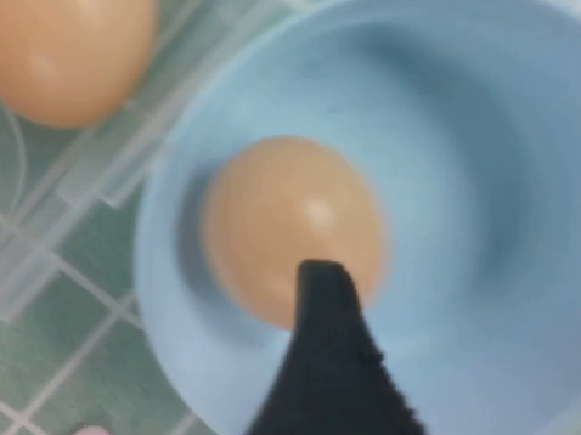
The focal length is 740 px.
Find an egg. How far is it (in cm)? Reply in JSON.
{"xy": [288, 203], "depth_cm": 17.5}
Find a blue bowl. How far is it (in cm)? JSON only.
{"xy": [458, 88], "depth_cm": 20.0}
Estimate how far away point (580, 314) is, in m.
0.194
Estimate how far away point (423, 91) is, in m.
0.204
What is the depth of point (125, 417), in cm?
24.2
